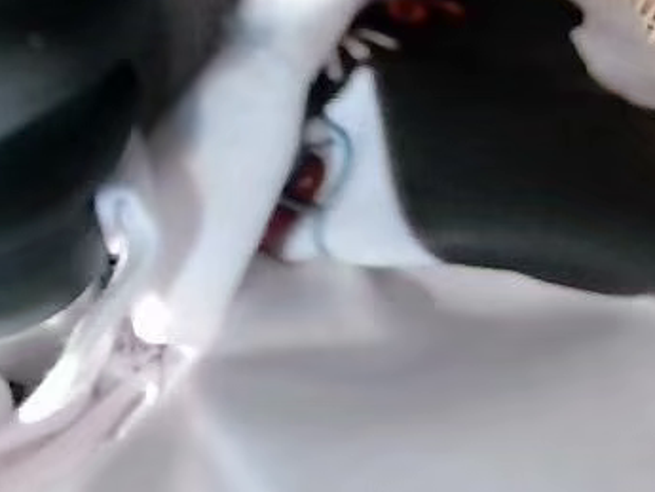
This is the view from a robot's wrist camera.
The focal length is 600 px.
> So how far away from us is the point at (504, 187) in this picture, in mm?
91 millimetres
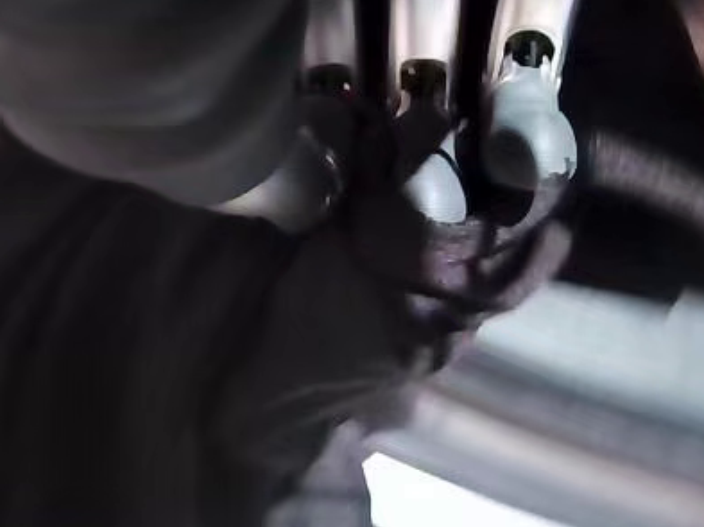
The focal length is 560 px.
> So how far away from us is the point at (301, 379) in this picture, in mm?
101 millimetres
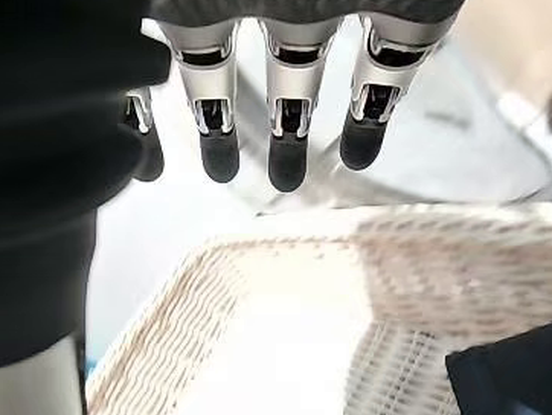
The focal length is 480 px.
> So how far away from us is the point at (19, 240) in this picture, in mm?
54 millimetres
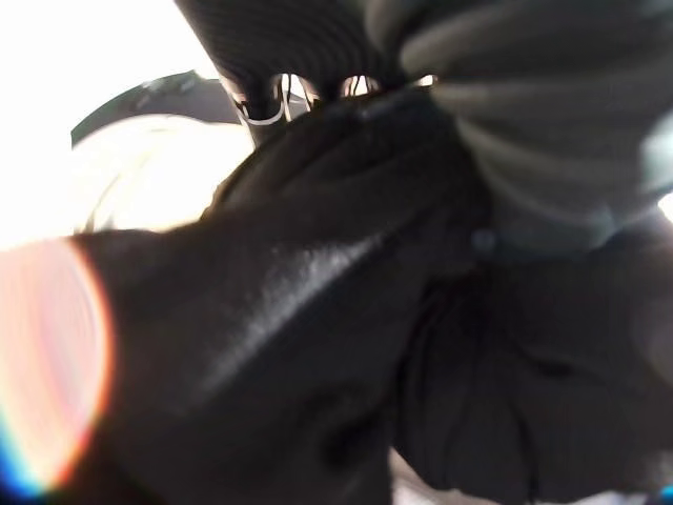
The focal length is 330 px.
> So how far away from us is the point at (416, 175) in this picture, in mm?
69 millimetres
